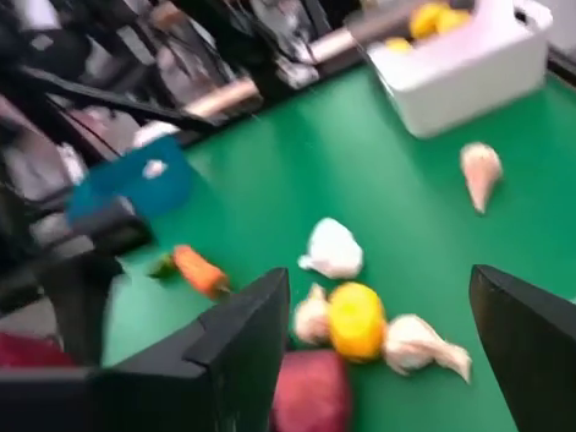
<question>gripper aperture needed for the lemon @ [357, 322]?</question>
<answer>Somewhere near 4.7 cm.</answer>
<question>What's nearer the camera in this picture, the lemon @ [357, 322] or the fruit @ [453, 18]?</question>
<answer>The lemon is closer to the camera.</answer>
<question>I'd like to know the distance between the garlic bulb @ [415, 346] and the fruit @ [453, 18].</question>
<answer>My estimate is 49.8 cm.</answer>
